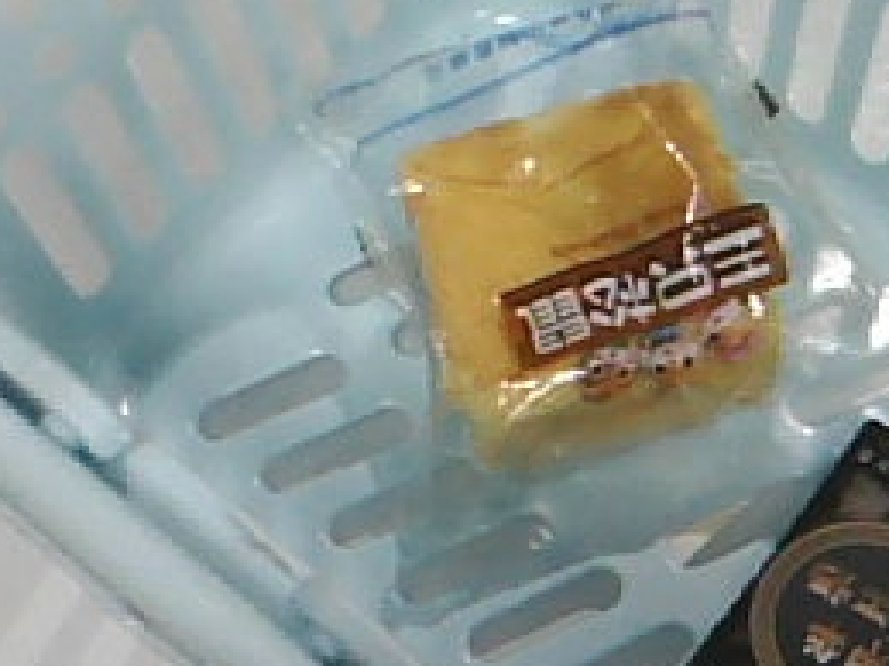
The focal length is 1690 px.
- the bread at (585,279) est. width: 7.7 cm
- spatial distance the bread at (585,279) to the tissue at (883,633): 10.0 cm
